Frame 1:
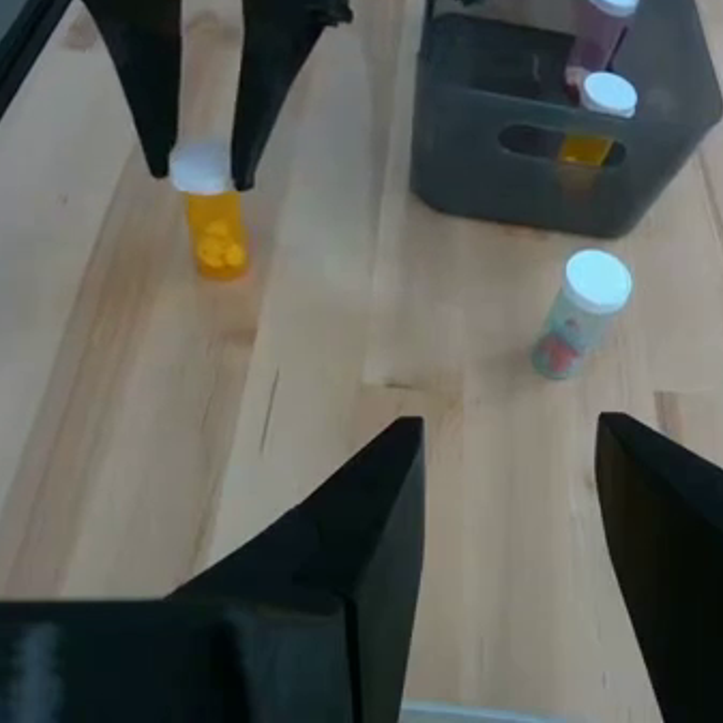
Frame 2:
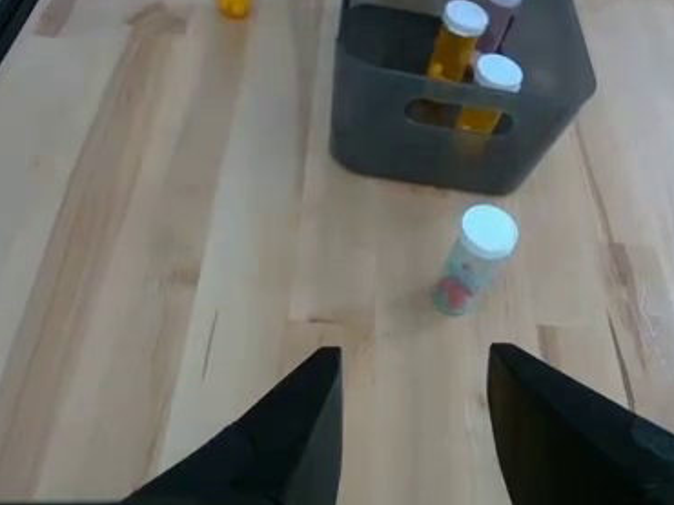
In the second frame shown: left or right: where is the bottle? Right.
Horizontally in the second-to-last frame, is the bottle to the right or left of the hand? Left.
